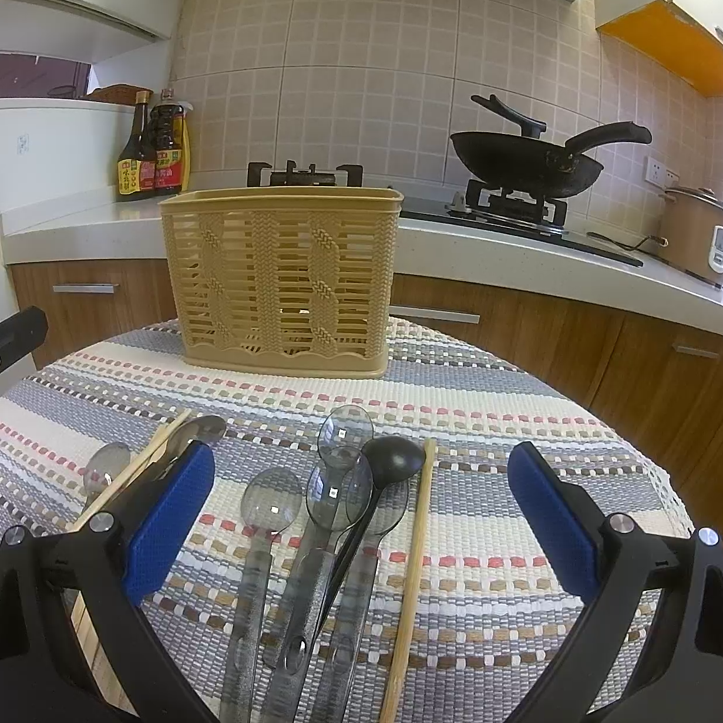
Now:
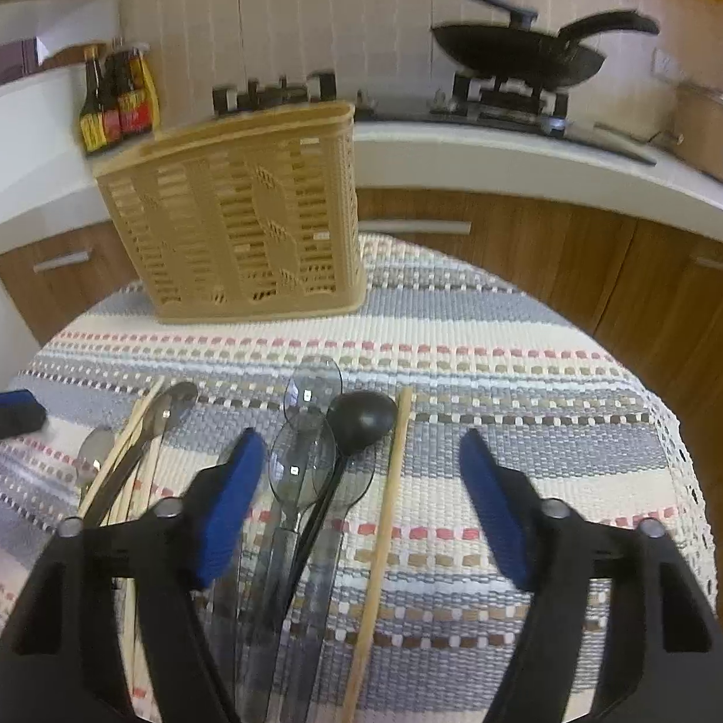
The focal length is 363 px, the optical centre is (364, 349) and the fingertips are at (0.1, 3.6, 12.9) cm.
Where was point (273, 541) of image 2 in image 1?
[304, 565]
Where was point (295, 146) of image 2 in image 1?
[352, 216]
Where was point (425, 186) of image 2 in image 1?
[442, 277]
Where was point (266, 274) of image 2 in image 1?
[301, 331]
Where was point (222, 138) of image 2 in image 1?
[291, 196]
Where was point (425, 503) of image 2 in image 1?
[451, 536]
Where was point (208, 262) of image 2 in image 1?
[250, 310]
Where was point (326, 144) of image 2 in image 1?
[379, 219]
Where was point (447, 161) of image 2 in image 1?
[463, 256]
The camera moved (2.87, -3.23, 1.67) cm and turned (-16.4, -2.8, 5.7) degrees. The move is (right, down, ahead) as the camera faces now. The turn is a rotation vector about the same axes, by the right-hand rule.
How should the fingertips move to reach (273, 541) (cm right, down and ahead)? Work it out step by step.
Same point in image 1: (304, 565)
Lens distortion: significant, but it mostly cancels in the depth
Corrected for the turn = (304, 565) rotated by (16.4, 2.8, -5.7) degrees = (342, 445)
Shift in y = 445 − 541 = -96 px
Pixels from centre = 445 − 349 = 96 px
Depth = (focal length × move down − pixels from centre × move ahead) / shift = (363 × (-3.23) − 96 × 1.67) / (-96) = (-1172.49 − 160.32) / (-96) = -1332.81 / (-96) = 13.9 cm
Right of the camera ≈ -4.0 cm
Down from the camera ≈ 8.4 cm
From the fingertips = (right, down, depth) − fingertips = (-4.0, 8.4, 13.9) − (0.1, 3.6, 12.9) = (-4.1, 4.8, 1.0) cm
Is that point where the fingertips would close? no
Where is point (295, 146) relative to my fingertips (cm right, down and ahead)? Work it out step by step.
Same point in image 1: (352, 216)
Lens distortion: too large to triangulate
Depth by eye ≈ 16.2 cm
Right of the camera ≈ -3.5 cm
Down from the camera ≈ -10.4 cm
From the fingertips = (right, down, depth) − fingertips = (-3.5, -10.4, 16.2) − (0.1, 3.6, 12.9) = (-3.6, -14.0, 3.3) cm
Is that point where the fingertips would close? no
